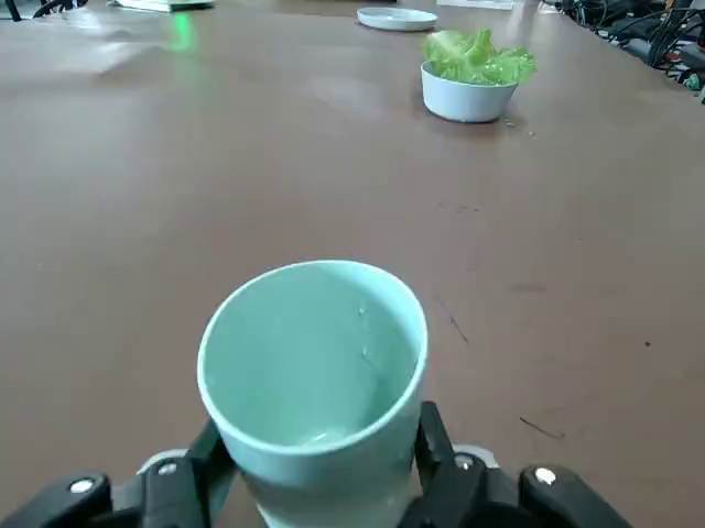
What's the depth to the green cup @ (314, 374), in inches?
It's roughly 6.6 inches from the lens.
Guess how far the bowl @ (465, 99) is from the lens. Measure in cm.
It's 47.9 centimetres away.
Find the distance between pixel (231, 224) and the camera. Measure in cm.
I'd say 31.6 centimetres.
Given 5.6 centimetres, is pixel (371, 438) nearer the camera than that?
No.
